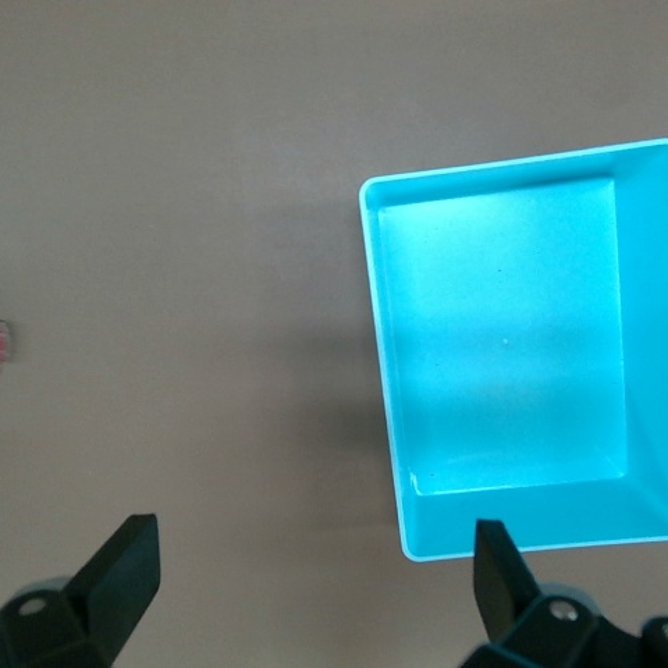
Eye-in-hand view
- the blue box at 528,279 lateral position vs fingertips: 18 centimeters to the right
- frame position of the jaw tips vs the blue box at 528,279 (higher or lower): lower
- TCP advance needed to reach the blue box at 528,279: 36 centimeters
